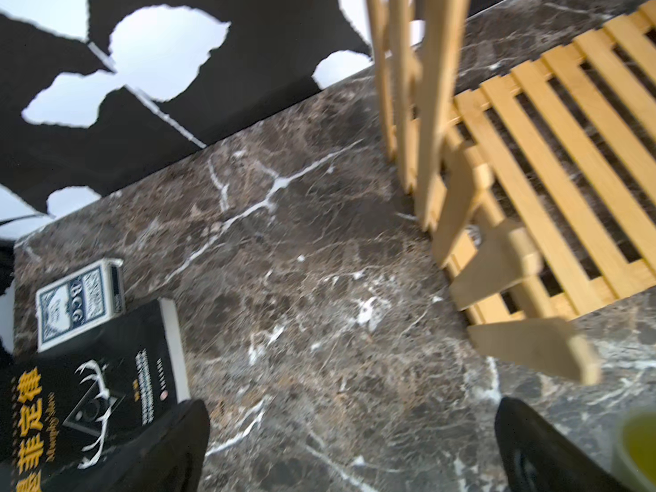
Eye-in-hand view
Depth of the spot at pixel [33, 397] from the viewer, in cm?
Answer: 33.1 centimeters.
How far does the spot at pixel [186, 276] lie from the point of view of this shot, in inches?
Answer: 13.4 inches.
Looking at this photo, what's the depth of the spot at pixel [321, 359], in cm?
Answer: 27.9 centimeters.
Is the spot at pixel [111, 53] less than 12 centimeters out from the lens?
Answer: No.
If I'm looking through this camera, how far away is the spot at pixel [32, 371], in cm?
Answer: 33.9 centimeters.
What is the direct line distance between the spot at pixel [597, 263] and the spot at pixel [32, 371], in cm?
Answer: 54.0 centimeters.
